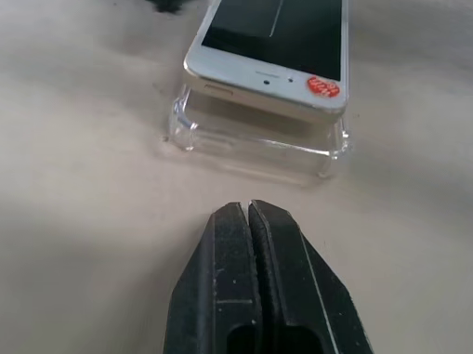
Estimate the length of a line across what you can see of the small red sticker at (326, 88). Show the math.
Actual size: about 1.0 cm
Edge pixels: (308, 83), (339, 93)
Size in the image = sqrt((339 - 308)^2 + (93 - 83)^2) = 33 px
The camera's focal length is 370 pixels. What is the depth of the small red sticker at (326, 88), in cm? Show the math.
Distance from the camera = focal length * actual size / size in the image = 370 * 1.0 / 33 = 11.2 cm
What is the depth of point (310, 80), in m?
0.116
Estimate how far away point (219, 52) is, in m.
0.118
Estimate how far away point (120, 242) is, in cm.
9.5
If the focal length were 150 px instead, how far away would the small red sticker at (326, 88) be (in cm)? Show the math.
Distance from the camera = focal length * actual size / size in the image = 150 * 1.0 / 33 = 4.5 cm
